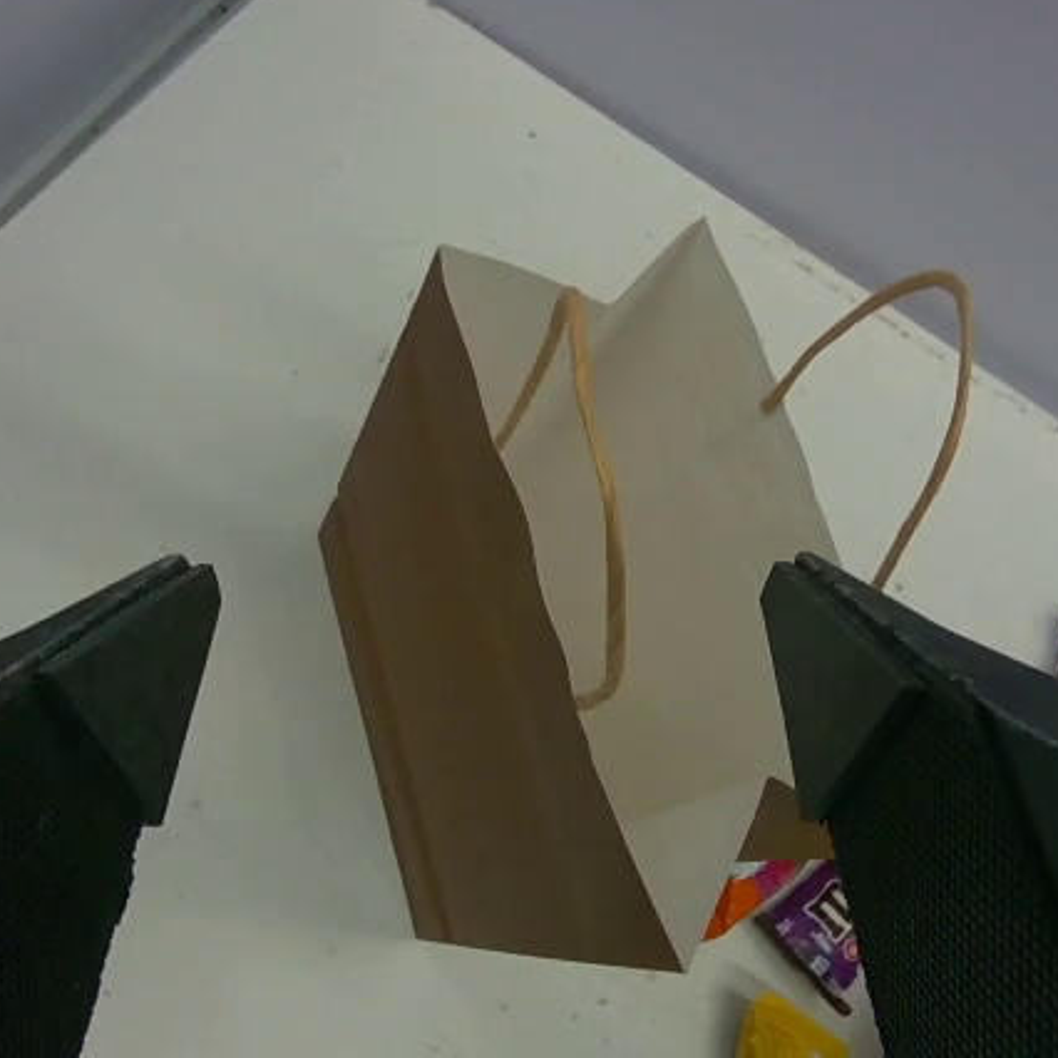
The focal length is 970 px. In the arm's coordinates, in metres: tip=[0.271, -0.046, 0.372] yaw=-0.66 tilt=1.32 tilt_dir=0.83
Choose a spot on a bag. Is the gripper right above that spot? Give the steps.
Bag: at (569, 823)
Where the gripper would land: (277, 847)
Gap right in the picture ≈ 0.063 m
Gap up in the picture ≈ -0.012 m, after correcting for the viewing angle (in raw pixels, the point is above the landing spot)
Picture right, in the arm's axes = (cos(yaw), sin(yaw)) = (cos(-0.66), sin(-0.66)) = (0.790, -0.613)
Picture up, in the arm's axes = (-sin(yaw), cos(yaw)) = (0.613, 0.790)
Move = gap right × picture right + gap up × picture up = 0.063 × (0.790, -0.613) + (-0.012) × (0.613, 0.790) = (0.042, -0.048) m
New position = tip + move = (0.271, -0.046) + (0.042, -0.048) = (0.313, -0.094) m
Distance to move = √(0.042² + (-0.048)²) = 0.064 m
Lined up (within 0.02 m)? 0.064 ≥ 0.02, so no
